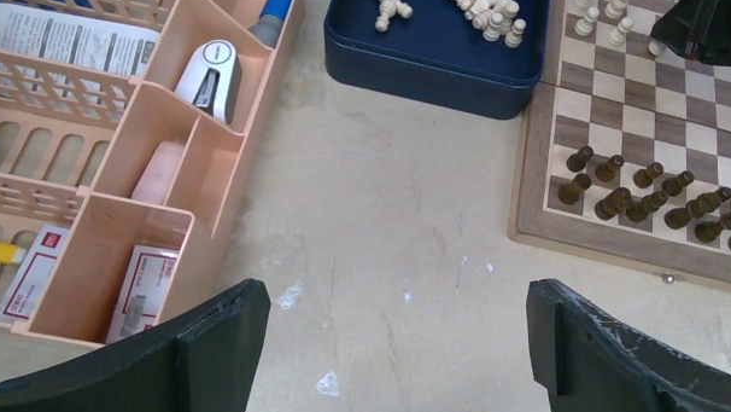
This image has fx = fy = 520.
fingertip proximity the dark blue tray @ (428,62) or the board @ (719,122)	dark blue tray
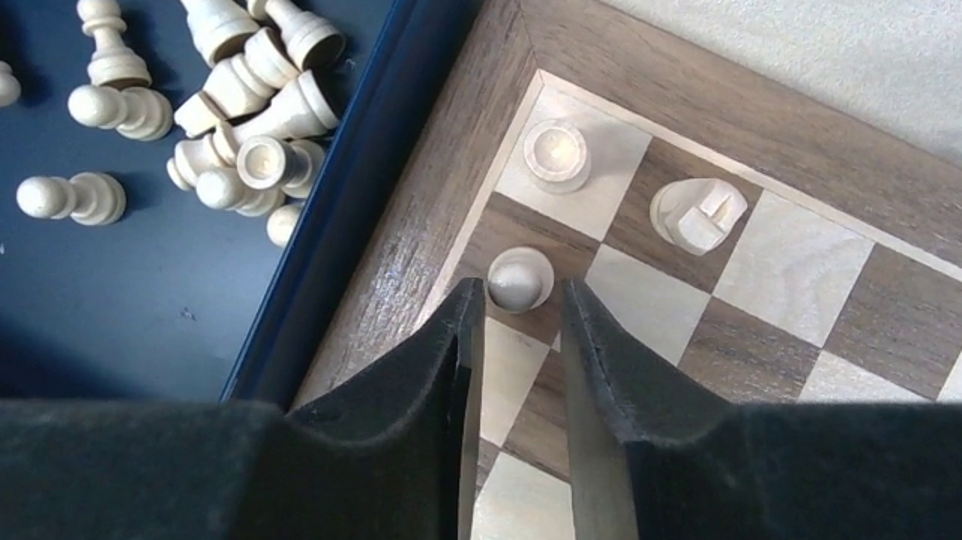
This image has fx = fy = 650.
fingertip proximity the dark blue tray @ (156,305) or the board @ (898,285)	board
